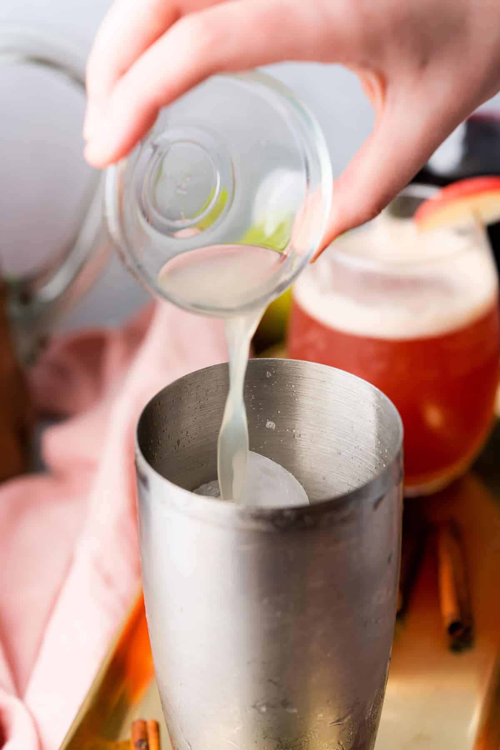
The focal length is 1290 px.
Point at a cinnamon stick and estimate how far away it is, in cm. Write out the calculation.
Position in the image: (454, 588)
Edge pixels: (447, 523), (460, 649)
Apparent size = sqrt((460 - 447)^2 + (649 - 523)^2) = 127 px
Physical size: about 5.5 cm
Depth = focal length * physical size / apparent size = 1290 * 5.5 / 127 = 55.9 cm
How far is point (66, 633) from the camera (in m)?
0.569
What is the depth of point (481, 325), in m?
0.598
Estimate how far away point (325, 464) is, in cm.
45.8
